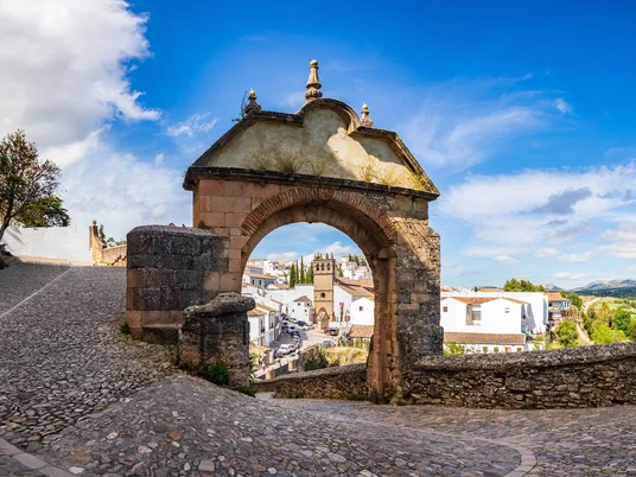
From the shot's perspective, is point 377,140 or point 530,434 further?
point 377,140

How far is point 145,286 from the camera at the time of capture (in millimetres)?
7635

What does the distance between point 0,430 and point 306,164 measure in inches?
249

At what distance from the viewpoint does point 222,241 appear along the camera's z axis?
8440mm

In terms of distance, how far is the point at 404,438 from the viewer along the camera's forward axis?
5861mm

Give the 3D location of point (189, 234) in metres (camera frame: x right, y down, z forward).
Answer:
(-1.97, -0.06, 7.97)

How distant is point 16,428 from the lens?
4.57 m

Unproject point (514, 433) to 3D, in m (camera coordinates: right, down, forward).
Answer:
(2.48, 2.46, 6.56)

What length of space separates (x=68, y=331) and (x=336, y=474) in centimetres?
570

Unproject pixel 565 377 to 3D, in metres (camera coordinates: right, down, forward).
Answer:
(3.58, 2.01, 7.51)

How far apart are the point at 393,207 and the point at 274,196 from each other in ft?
8.09

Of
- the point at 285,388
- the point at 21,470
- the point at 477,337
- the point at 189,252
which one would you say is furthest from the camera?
the point at 477,337

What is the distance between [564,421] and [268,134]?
643cm

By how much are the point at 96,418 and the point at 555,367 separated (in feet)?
20.3

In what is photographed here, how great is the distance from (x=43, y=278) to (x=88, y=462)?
16.4 meters

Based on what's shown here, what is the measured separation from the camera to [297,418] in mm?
5725

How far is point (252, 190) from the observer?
884cm

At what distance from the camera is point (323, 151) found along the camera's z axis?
973 centimetres

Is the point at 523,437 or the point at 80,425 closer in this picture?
the point at 80,425

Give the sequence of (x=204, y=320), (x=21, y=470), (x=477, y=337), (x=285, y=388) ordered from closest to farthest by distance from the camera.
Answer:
(x=21, y=470) → (x=204, y=320) → (x=285, y=388) → (x=477, y=337)

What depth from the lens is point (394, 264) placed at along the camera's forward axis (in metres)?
10.1

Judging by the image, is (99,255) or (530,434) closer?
(530,434)

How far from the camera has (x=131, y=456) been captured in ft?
13.4
